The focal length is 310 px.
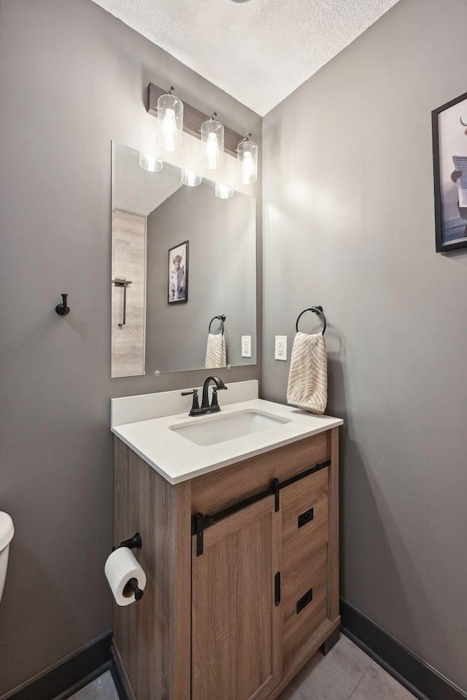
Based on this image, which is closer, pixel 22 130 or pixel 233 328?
pixel 22 130

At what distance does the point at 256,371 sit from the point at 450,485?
98cm

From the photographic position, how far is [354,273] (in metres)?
1.31

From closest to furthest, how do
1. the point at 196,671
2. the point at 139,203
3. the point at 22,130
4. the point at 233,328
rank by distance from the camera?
the point at 196,671 → the point at 22,130 → the point at 139,203 → the point at 233,328

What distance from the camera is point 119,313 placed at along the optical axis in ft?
4.03

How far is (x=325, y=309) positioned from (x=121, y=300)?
90 cm

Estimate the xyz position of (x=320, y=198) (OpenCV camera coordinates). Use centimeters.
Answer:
(41, -71, 145)

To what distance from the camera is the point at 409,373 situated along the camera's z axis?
3.77ft

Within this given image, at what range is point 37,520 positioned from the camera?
3.46 ft

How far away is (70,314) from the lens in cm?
112

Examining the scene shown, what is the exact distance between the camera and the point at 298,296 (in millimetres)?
1553

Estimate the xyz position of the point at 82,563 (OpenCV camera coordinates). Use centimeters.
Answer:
(-56, 79, 114)

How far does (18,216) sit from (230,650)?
1.51m

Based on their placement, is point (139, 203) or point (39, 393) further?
point (139, 203)

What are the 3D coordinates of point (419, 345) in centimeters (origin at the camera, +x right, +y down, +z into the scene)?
(67, -1, 112)

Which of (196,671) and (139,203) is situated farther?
(139,203)

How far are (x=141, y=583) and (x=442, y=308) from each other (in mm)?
1256

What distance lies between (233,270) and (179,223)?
37 centimetres

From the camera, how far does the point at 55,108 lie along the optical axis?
1084mm

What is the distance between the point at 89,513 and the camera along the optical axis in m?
1.16

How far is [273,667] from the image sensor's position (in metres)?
1.04

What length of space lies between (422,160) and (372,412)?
3.13 ft

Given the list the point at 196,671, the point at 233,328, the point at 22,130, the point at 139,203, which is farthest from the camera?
the point at 233,328
